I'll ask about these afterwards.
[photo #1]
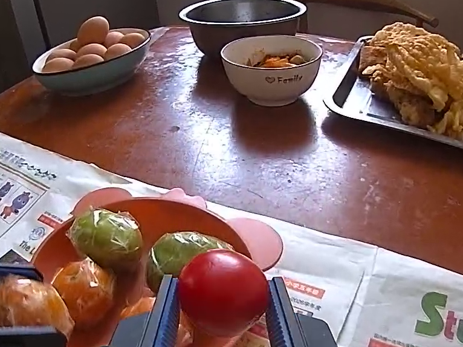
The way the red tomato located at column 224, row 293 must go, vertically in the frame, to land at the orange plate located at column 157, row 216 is up.
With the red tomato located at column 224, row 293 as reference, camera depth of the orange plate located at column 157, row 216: farther.
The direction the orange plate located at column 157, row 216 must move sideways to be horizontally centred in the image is right.
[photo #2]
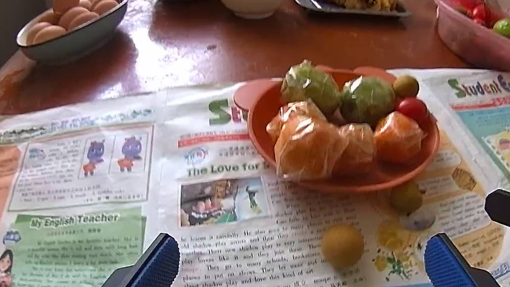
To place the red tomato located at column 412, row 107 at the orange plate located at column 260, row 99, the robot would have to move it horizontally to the left in the image.
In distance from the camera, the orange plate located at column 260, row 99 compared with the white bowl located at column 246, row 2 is closer.
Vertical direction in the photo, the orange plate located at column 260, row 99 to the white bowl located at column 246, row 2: up.
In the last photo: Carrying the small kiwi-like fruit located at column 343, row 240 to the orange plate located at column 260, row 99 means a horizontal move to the left in the frame.
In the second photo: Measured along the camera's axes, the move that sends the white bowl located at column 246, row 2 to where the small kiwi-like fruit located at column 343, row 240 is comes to 98 mm right, 258 mm down and 207 mm back.
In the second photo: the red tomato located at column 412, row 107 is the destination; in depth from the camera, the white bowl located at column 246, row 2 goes closer
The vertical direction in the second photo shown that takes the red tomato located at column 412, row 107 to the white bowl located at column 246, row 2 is up.
